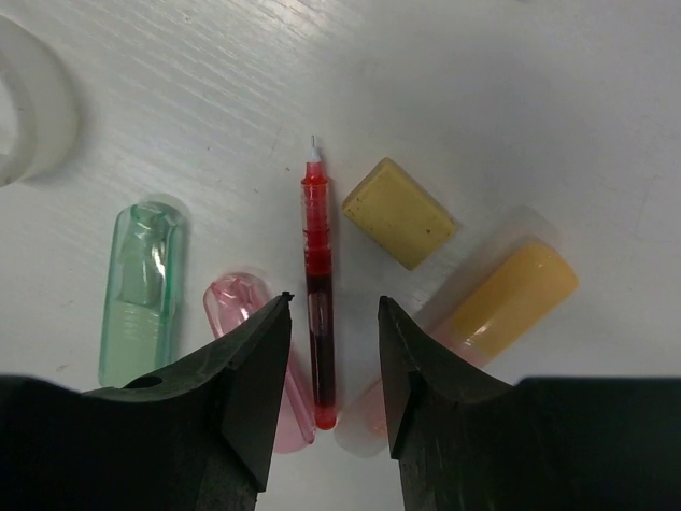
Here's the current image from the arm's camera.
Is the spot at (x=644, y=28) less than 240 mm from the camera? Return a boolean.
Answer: True
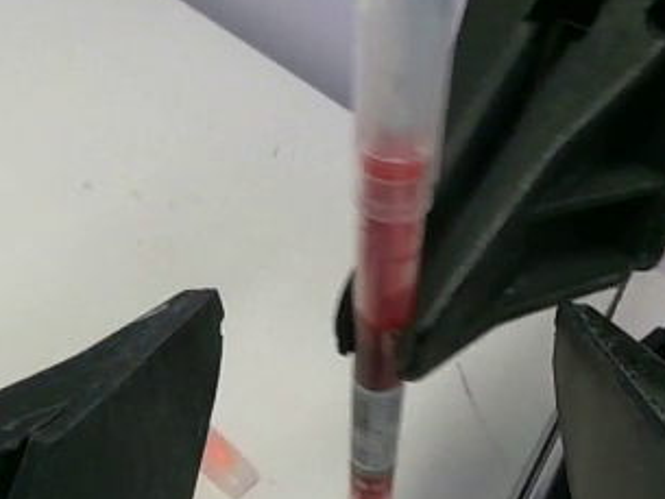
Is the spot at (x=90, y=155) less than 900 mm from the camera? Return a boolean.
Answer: True
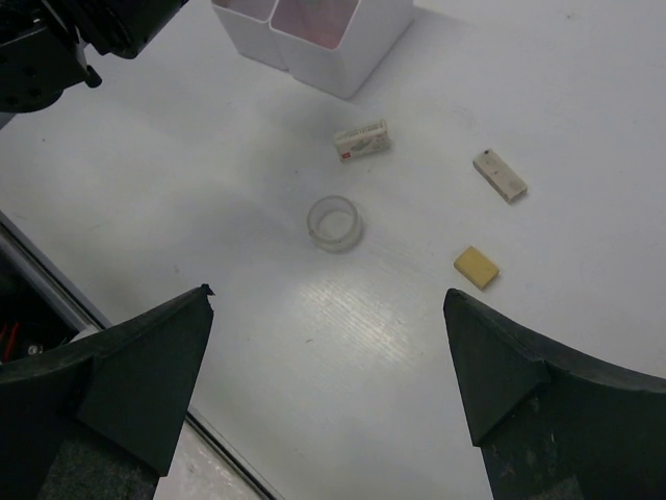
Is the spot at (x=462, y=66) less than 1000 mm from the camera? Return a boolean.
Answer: True
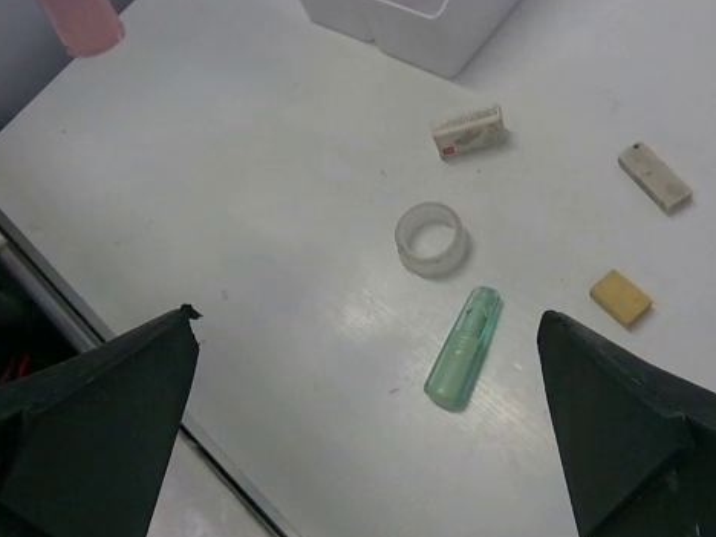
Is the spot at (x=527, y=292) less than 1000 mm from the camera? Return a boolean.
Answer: True
